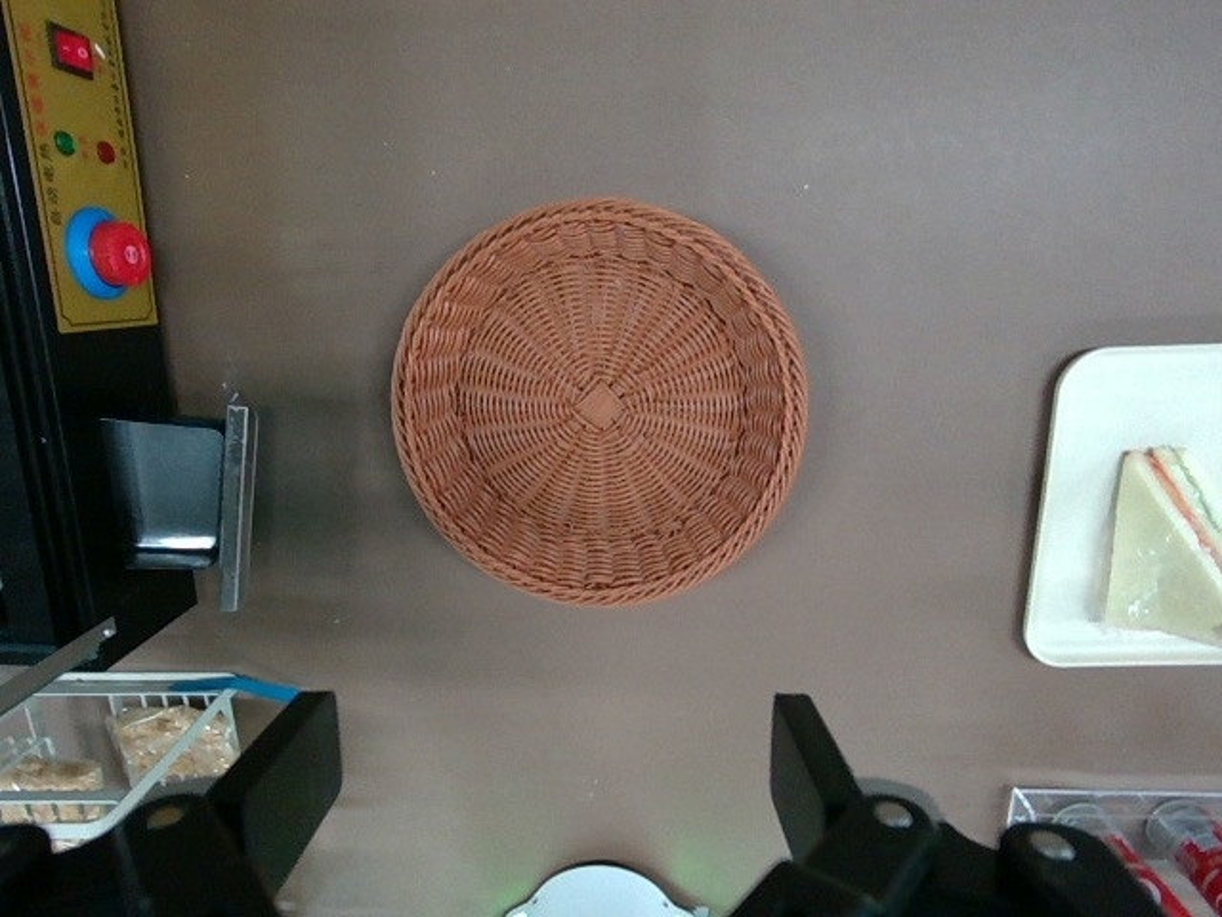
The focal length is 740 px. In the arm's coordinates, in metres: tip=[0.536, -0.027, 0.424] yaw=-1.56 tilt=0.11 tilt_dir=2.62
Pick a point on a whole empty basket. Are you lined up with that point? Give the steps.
Whole empty basket: pixel (600, 400)
Going straight down, the gripper lands at: (627, 396)
Gap right in the image ≈ -0.020 m
Gap up in the image ≈ -0.003 m
Image right, in the arm's axes = (cos(yaw), sin(yaw)) = (cos(-1.56), sin(-1.56)) = (0.011, -1.000)
Image up, in the arm's axes = (-sin(yaw), cos(yaw)) = (1.000, 0.011)
Move = gap right × image right + gap up × image up = -0.020 × (0.011, -1.000) + (-0.003) × (1.000, 0.011) = (-0.003, 0.020) m
Goal = tip + move = (0.536, -0.027) + (-0.003, 0.020) = (0.533, -0.007) m
Length of the move = √((-0.003)² + 0.020²) = 0.02022 m
Lined up (within 0.02 m)? 0.02022 ≥ 0.02, so no
